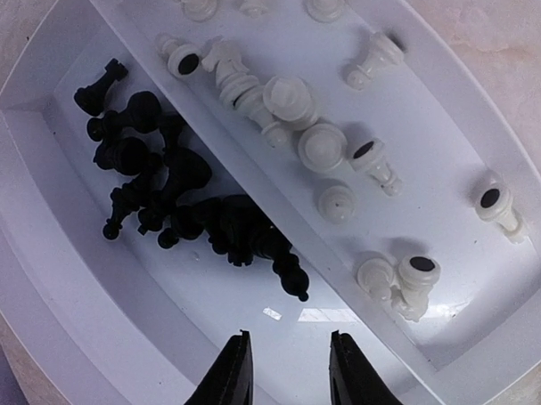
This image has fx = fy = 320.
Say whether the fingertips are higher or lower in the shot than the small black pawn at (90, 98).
lower

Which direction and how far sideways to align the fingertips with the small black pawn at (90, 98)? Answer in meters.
0.095 m to the left

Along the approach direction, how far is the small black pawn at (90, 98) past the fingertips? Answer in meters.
about 0.072 m

